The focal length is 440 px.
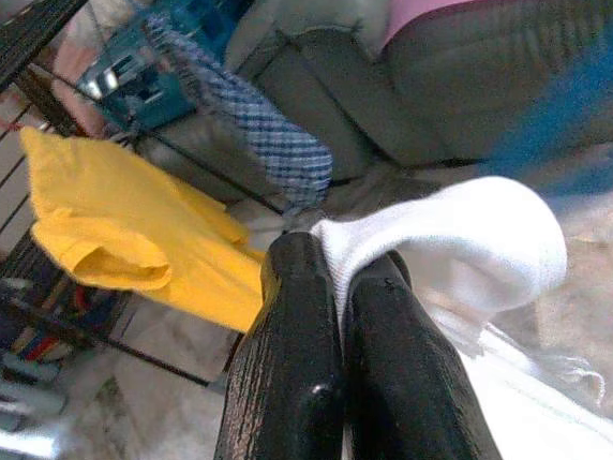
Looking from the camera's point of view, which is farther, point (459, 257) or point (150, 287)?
point (150, 287)

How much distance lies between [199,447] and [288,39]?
2.958ft

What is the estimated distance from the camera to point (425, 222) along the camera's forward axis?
0.295 ft

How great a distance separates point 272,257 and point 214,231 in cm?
70.4

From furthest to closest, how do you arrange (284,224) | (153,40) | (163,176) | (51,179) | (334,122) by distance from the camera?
1. (284,224)
2. (334,122)
3. (163,176)
4. (153,40)
5. (51,179)

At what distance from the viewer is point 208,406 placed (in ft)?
3.363

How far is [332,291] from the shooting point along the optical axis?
73 millimetres

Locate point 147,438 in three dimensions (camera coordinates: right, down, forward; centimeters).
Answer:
(-40.9, 53.3, 108.6)

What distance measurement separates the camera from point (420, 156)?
3.216 feet

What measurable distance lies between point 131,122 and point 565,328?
1.068 meters

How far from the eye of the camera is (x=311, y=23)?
31.25 inches

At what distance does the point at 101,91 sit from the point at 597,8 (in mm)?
1142

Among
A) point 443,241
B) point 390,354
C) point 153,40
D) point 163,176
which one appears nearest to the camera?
point 390,354

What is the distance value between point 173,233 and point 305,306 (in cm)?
57.3

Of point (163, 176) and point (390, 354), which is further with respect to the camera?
point (163, 176)

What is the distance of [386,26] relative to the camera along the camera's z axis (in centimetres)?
76.6

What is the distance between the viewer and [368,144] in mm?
1050

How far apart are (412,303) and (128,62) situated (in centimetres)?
119.5

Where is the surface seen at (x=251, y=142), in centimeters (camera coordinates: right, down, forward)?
(-8.0, -12.5, 61.5)

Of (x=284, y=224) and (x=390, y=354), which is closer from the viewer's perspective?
(x=390, y=354)

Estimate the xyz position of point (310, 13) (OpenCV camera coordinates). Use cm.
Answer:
(0.6, -39.6, 78.9)

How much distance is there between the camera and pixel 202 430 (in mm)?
992

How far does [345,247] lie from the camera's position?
0.084m
